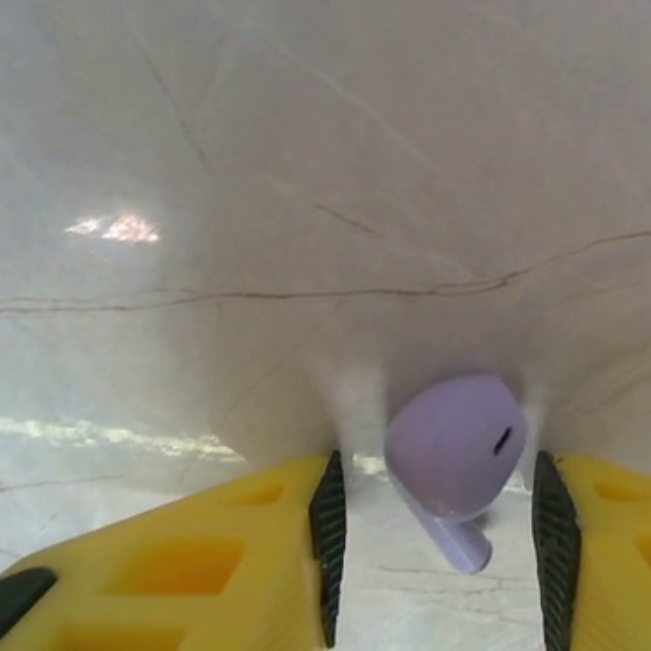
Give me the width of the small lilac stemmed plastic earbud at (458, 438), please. 1.5 centimetres
